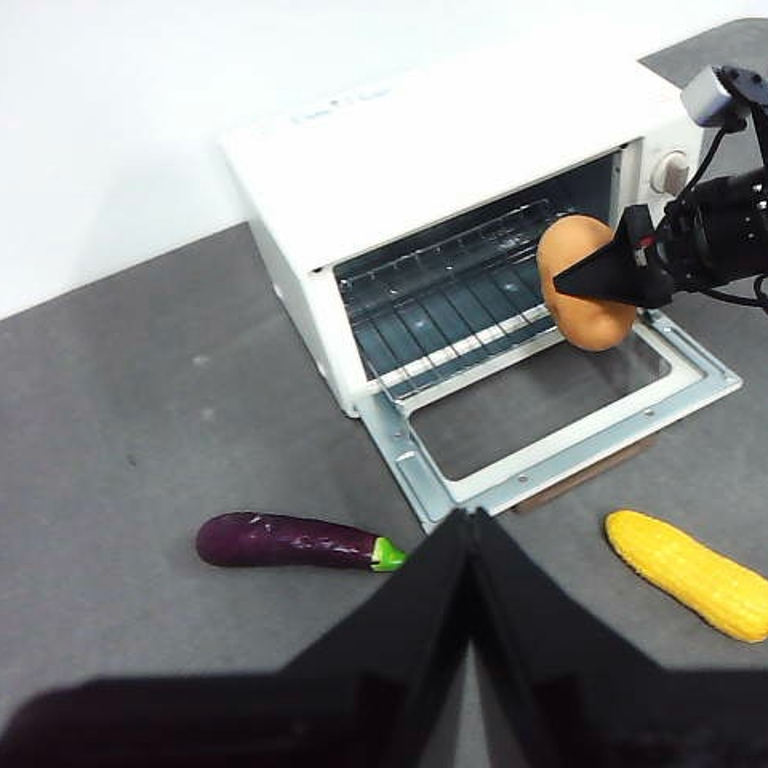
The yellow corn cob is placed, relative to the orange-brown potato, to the right in this shot.
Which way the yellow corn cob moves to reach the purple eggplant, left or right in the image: left.
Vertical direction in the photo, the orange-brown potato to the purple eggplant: down.
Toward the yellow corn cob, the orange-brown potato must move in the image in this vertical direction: down.
